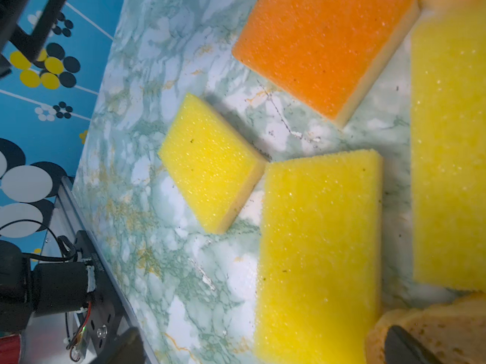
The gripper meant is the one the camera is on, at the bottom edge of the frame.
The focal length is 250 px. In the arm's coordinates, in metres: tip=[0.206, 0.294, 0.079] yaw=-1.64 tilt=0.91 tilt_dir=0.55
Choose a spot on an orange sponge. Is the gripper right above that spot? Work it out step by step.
Orange sponge: pixel (324, 32)
Going straight down, the gripper lands at: (313, 319)
Gap right in the picture ≈ 0.018 m
Gap up in the picture ≈ 0.158 m
Picture right, in the arm's axes = (cos(yaw), sin(yaw)) = (cos(-1.64), sin(-1.64)) = (-0.069, -0.998)
Picture up, in the arm's axes = (-sin(yaw), cos(yaw)) = (0.998, -0.069)
Move = gap right × picture right + gap up × picture up = 0.018 × (-0.069, -0.998) + 0.158 × (0.998, -0.069) = (0.156, -0.029) m
New position = tip + move = (0.206, 0.294) + (0.156, -0.029) = (0.362, 0.265) m
Length of the move = √(0.156² + (-0.029)²) = 0.159 m
Lined up (within 0.02 m)? 0.159 ≥ 0.02, so no
